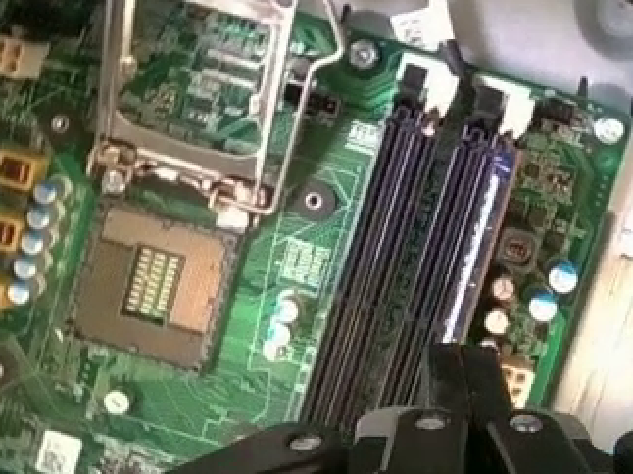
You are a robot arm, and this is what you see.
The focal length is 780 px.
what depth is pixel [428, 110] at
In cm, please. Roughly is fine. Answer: roughly 20 cm
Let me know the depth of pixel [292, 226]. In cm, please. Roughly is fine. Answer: roughly 22 cm
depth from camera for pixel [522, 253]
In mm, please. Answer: roughly 212 mm
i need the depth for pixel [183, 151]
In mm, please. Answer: roughly 216 mm
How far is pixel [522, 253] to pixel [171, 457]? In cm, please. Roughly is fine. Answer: roughly 12 cm
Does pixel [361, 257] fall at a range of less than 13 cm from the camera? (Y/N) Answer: N
